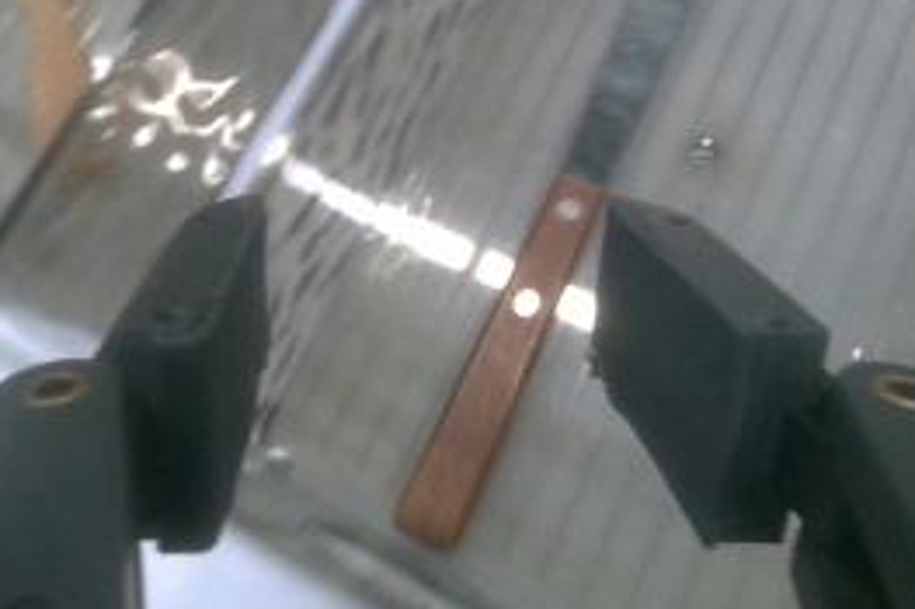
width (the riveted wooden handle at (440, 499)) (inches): 0.6
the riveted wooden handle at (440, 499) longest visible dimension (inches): 4.0
